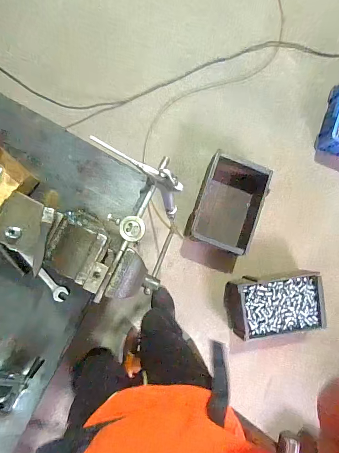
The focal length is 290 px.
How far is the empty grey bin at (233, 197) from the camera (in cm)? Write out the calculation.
Opposite edges: (246, 161), (213, 247)
Real span: about 38.0 cm
Span in the image = sqrt((246 - 213)^2 + (247 - 161)^2) = 92 px
Distance from the camera = focal length * real span / span in the image = 290 * 38.0 / 92 = 119.8 cm
